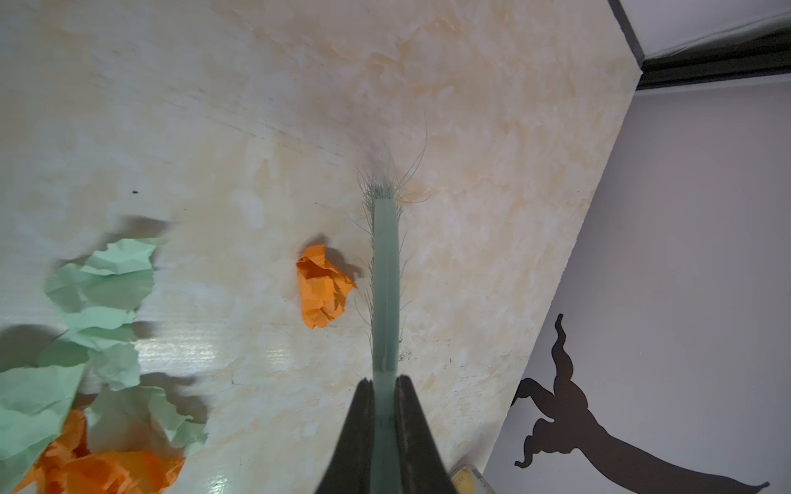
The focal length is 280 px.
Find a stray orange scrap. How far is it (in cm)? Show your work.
Position in the image: (322, 287)
Edge pixels: (296, 262), (340, 316)
Apparent size = √((340 − 296)² + (316 − 262)²) = 70 px
Physical size ≈ 5.3 cm
Depth = focal length × physical size ÷ apparent size = 280 × 5.3 ÷ 70 = 21.2 cm
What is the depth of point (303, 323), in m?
0.214
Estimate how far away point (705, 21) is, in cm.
35.0
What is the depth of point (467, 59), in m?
0.230
